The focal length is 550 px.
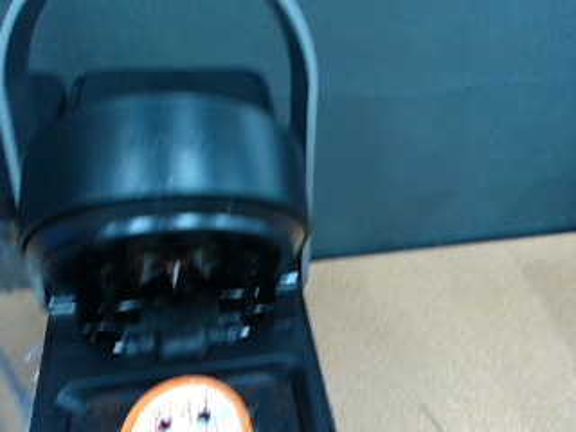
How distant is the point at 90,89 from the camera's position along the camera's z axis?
0.329 m

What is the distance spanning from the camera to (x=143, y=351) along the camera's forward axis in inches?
9.47

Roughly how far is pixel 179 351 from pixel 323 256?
0.458 meters

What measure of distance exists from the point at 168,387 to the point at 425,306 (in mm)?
449

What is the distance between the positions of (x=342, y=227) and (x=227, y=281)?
1.406 ft

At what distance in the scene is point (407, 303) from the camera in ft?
2.056

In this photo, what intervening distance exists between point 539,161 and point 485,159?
7.7cm

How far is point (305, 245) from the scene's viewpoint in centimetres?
23.6

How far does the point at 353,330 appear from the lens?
1.943 ft

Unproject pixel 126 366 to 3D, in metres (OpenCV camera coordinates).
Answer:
(-0.073, 0.064, 0.237)

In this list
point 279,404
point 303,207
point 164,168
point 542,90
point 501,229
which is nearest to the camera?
point 164,168

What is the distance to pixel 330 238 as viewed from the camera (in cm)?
67.2

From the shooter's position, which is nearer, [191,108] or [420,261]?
[191,108]

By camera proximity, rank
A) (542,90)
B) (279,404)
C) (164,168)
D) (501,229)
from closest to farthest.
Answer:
1. (164,168)
2. (279,404)
3. (542,90)
4. (501,229)

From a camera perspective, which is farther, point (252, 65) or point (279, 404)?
point (252, 65)

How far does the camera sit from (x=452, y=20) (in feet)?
1.781

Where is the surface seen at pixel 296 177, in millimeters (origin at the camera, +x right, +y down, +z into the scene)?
(0, -14, 197)

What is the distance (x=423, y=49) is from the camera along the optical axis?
0.552 meters

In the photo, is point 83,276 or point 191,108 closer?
point 191,108

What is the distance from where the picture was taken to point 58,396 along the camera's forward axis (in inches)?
8.83

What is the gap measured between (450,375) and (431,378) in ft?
0.072

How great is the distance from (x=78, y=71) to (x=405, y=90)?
0.317m

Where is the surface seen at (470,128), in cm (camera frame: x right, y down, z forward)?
(19.6, -9.8, 62.5)
